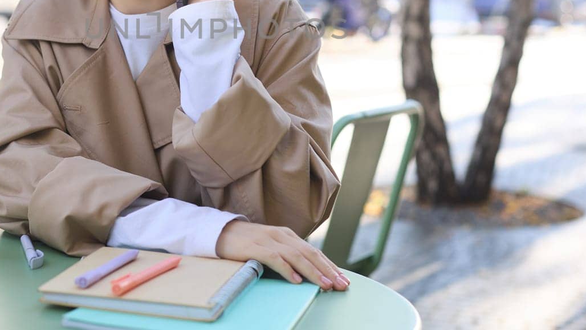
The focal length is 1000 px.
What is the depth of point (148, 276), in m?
1.453
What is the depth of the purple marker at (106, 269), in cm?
149.4
